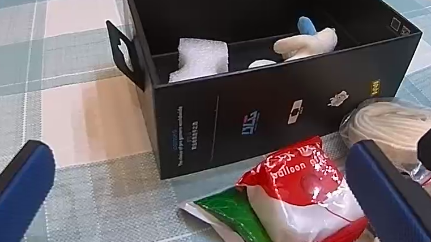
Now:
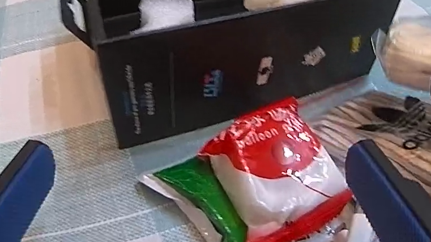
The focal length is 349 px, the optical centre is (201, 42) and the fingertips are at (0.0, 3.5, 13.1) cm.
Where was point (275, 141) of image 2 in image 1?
[303, 174]
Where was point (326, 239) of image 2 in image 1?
out of view
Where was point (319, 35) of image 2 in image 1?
[343, 80]
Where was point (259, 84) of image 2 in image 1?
[289, 123]
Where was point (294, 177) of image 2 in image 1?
[320, 204]
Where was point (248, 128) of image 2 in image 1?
[280, 162]
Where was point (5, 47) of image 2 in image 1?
[46, 79]
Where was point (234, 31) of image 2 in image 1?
[271, 78]
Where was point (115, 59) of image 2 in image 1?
[167, 101]
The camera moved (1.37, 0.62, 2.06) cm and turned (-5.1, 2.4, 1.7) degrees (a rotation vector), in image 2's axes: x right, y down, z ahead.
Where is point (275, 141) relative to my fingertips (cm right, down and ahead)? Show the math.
Same point in image 1: (303, 174)
Lens distortion: too large to triangulate
Depth ≈ 15.0 cm
Right of the camera ≈ 3.3 cm
Down from the camera ≈ 4.5 cm
From the fingertips = (right, down, depth) - fingertips = (3.3, 4.5, 15.0) - (0.0, 3.5, 13.1) = (3.3, 1.0, 1.9) cm
Between the fingers? no
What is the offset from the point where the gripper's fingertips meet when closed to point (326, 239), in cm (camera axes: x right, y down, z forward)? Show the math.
Same point in image 1: out of view, so can't triangulate
Depth ≈ 12.6 cm
Right of the camera ≈ 5.4 cm
Down from the camera ≈ 8.5 cm
From the fingertips = (right, down, depth) - fingertips = (5.4, 8.5, 12.6) - (0.0, 3.5, 13.1) = (5.4, 5.0, -0.5) cm
Between the fingers? no
